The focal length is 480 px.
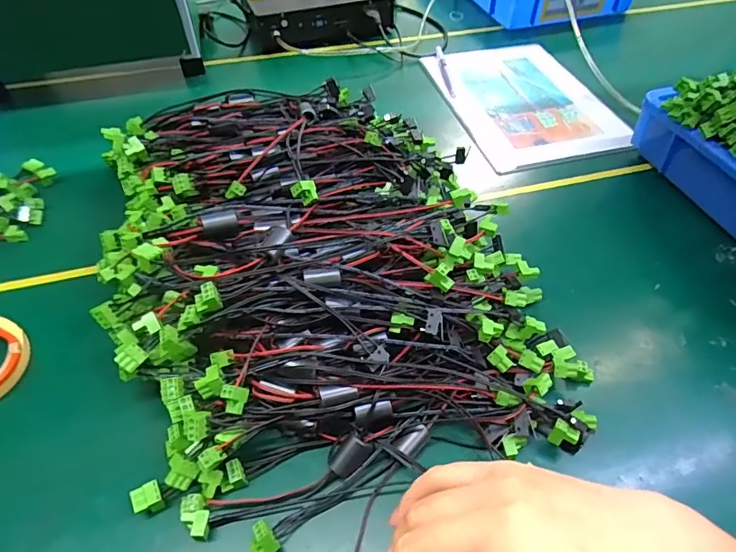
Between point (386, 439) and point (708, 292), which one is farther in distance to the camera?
point (708, 292)

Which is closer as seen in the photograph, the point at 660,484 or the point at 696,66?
the point at 660,484

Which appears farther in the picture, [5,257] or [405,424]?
[5,257]

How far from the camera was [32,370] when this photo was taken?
42.9cm

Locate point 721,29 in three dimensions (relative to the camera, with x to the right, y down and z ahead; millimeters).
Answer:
(730, -507, 952)

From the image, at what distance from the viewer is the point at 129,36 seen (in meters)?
0.745

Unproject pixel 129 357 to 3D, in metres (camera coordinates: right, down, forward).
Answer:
(-0.175, 0.060, 0.356)

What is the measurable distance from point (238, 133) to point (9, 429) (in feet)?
1.099

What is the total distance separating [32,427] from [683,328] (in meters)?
0.572

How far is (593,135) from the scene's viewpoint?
62.1cm

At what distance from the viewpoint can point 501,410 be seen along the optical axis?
0.354 m

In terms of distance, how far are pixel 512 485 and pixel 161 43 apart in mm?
828

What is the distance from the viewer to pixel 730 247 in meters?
0.488

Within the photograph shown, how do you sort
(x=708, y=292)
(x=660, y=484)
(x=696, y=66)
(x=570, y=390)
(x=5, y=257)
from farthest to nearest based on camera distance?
(x=696, y=66) → (x=5, y=257) → (x=708, y=292) → (x=570, y=390) → (x=660, y=484)

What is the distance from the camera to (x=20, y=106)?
753 millimetres

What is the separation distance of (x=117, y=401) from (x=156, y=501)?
0.121 meters

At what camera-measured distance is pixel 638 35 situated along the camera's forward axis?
93.9 centimetres

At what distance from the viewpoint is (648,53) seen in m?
0.958

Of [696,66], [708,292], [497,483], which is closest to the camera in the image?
[497,483]

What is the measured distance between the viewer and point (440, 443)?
0.362m

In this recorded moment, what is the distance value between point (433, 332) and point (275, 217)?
0.171m

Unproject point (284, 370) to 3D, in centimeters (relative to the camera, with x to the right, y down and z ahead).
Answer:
(-6.1, 7.0, 35.3)

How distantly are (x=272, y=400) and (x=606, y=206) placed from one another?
426mm
